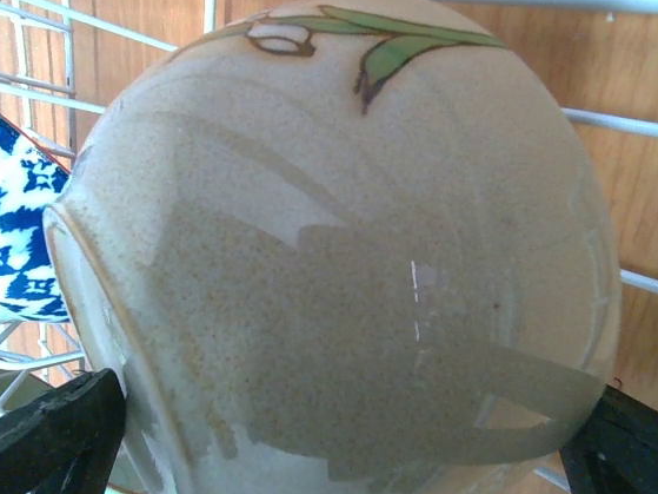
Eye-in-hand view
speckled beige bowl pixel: (339, 254)
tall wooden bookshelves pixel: No tall wooden bookshelves in view.
